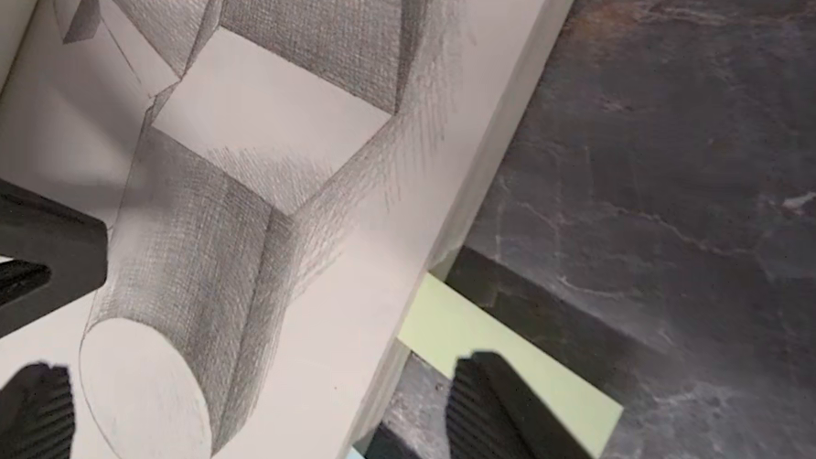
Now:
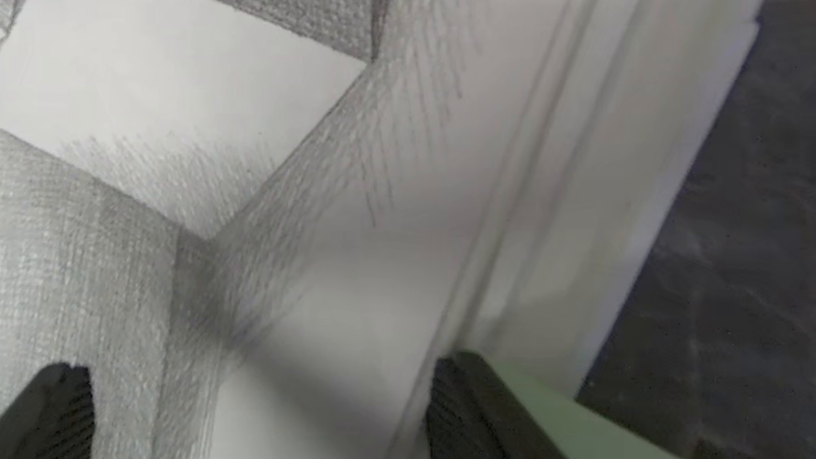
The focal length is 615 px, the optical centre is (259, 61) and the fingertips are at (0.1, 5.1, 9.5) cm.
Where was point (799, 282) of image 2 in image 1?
[551, 199]
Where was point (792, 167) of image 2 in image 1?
[550, 136]
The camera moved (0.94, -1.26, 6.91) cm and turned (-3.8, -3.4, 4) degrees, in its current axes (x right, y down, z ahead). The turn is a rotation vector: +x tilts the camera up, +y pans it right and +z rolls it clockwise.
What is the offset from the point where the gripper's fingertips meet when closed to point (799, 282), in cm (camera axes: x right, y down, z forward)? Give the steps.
In image 1: (551, 199)
Lens distortion: small
Corrected for the turn = (551, 199) rotated by (3.8, 3.4, -4) degrees = (601, 138)
Shift in x = 601 - 799 = -198 px
Pixels from centre = 601 - 259 = 342 px
Depth = (focal length · move right - pixels from centre · move ahead) / shift = (615 · 0.94 - 342 · 6.91) / (-198) = (578.1 - 2363.22) / (-198) = -1785.12 / (-198) = 9.0 cm
Right of the camera ≈ 7.9 cm
Down from the camera ≈ 3.0 cm
From the fingertips = (right, down, depth) - fingertips = (7.9, 3.0, 9.0) - (0.1, 5.1, 9.5) = (7.8, -2.1, -0.5) cm
If I closed now, would that point be between the fingertips? no
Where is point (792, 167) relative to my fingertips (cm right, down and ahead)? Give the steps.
In image 1: (550, 136)
Lens distortion: small
Corrected for the turn = (550, 136) rotated by (3.8, 3.4, -4) degrees = (598, 74)
Shift in x = 598 - 792 = -194 px
Pixels from centre = 598 - 259 = 339 px
Depth = (focal length · move right - pixels from centre · move ahead) / shift = (615 · 0.94 - 339 · 6.91) / (-194) = (578.1 - 2342.49) / (-194) = -1764.39 / (-194) = 9.1 cm
Right of the camera = (x - centre x) · depth / focal length = (792 - 259) · 9.1 / 615 = 7.9 cm
Down from the camera = (y - centre y) · depth / focal length = (167 - 61) · 9.1 / 615 = 1.6 cm
From the fingertips = (right, down, depth) - fingertips = (7.9, 1.6, 9.1) - (0.1, 5.1, 9.5) = (7.8, -3.5, -0.4) cm
If I closed now, would that point be between the fingertips? no
